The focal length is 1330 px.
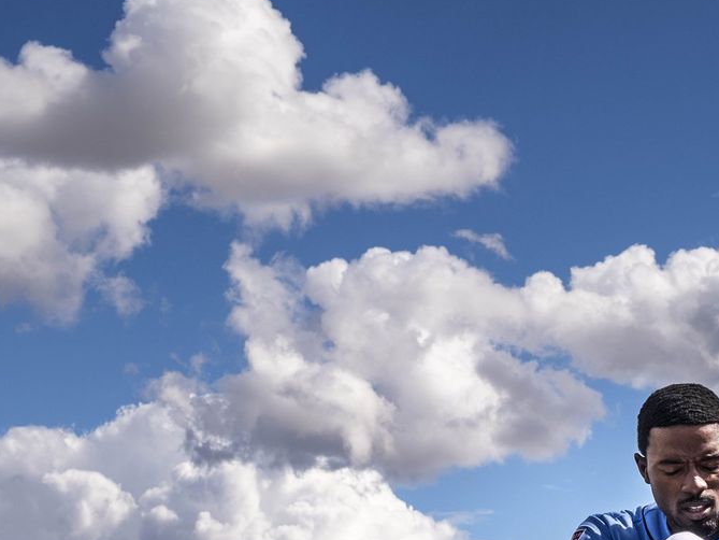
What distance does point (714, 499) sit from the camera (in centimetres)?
478

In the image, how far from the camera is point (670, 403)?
16.0 ft

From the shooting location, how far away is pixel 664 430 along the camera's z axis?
484 centimetres

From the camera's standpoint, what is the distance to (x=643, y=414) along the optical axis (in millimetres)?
5048

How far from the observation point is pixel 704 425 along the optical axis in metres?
4.81

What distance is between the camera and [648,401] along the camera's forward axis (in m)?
5.04

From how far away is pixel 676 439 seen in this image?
481 centimetres
